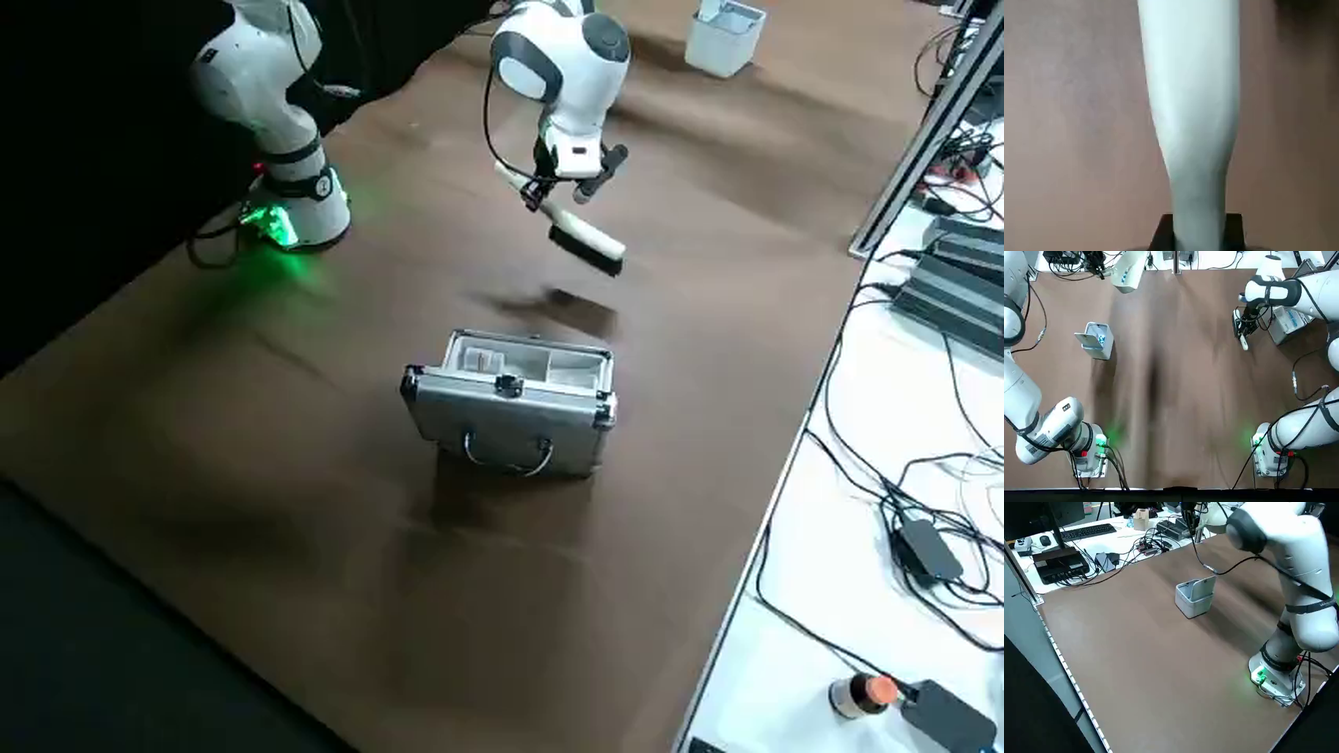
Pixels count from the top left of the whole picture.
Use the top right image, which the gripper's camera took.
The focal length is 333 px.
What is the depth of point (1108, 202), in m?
0.340
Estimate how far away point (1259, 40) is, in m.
0.253
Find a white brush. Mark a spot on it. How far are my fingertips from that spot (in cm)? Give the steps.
Where the fingertips would meet: at (1203, 228), depth ≈ 15.6 cm
White brush: at (1190, 35), depth ≈ 10.5 cm
Forward = object depth - fingertip depth = 10.5 - 15.6 = -5.1 cm
Right of the fingertips ≈ -0.1 cm
Down from the fingertips ≈ -7.9 cm
Straight-line distance = √(forward² + right² + down²) = √((-5.1)² + (-0.1)² + (-7.9)²) = 9.4 cm
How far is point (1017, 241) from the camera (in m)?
0.381
